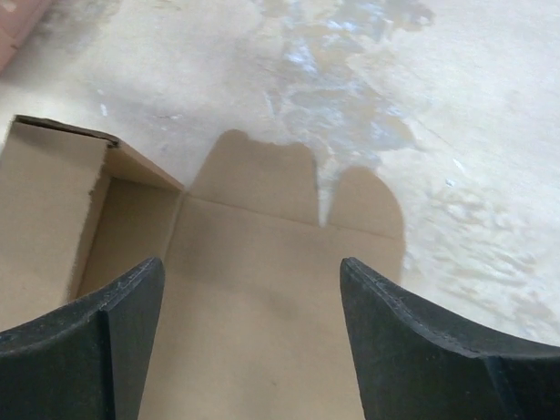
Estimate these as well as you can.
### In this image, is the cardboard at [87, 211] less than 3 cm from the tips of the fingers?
nope

